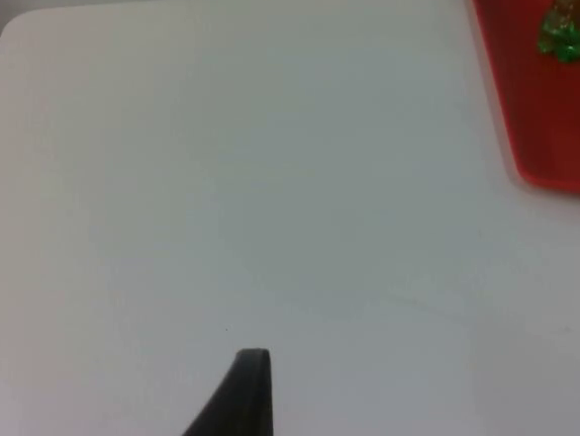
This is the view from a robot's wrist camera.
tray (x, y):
(546, 118)
